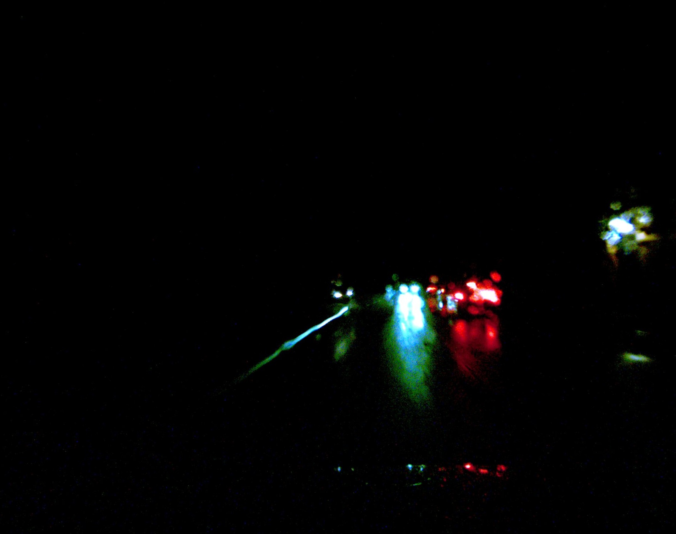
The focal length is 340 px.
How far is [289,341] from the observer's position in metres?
10.3

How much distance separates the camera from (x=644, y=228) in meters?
17.3

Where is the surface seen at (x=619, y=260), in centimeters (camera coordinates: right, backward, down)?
(2177, -2405, -45)

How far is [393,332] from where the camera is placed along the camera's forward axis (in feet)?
37.4

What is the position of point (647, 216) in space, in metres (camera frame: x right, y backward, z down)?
(16.60, -16.66, -2.65)

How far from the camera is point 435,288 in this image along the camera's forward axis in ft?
109

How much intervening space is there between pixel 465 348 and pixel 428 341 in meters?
1.49

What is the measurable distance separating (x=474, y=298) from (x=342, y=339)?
737cm

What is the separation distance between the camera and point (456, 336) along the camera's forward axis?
979 cm

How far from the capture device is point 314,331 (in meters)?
13.1

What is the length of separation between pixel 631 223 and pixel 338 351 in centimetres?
2226

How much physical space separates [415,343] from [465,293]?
7.14m

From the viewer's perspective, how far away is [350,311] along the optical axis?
73.2 feet

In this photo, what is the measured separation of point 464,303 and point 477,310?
25.7 inches

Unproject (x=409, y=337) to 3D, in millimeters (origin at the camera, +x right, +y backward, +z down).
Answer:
(2265, -10178, 2236)

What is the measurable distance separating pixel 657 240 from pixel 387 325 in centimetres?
1505

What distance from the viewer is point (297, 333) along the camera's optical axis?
39.3 feet

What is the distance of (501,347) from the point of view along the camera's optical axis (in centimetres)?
786
